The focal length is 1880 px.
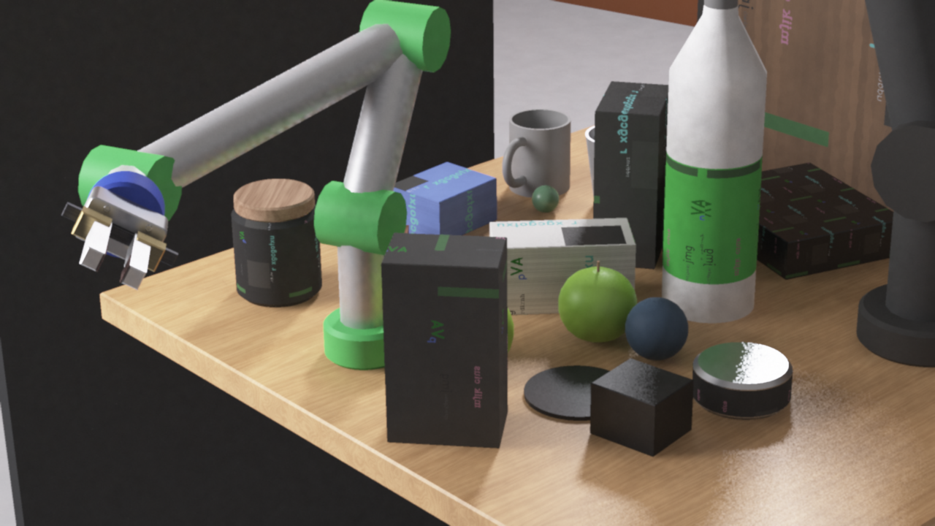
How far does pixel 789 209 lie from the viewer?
1.907m

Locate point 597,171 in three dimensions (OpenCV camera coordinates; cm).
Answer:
(12.7, -9.0, 184.6)

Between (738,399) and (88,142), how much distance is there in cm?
81.2

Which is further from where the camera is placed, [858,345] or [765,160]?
[765,160]

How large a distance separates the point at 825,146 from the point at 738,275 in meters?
0.549

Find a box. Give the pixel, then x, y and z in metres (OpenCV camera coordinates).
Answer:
[641,407], at (0.141, 0.117, 1.528)

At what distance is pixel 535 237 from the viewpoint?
177.6 cm

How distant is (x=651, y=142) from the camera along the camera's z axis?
182.0 centimetres

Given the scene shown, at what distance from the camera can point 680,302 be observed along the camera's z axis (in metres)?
1.767

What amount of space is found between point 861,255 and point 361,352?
1.753 feet

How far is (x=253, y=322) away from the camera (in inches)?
69.93

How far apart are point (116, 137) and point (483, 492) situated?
75.1 cm

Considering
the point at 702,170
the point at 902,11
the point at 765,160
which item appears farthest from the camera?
the point at 765,160

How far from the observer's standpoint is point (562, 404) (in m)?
1.614

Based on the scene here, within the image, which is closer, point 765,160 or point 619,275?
point 619,275

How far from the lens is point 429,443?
156.0 centimetres

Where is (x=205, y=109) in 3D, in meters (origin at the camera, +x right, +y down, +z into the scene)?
(-0.294, -0.173, 2.117)

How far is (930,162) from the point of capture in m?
1.605
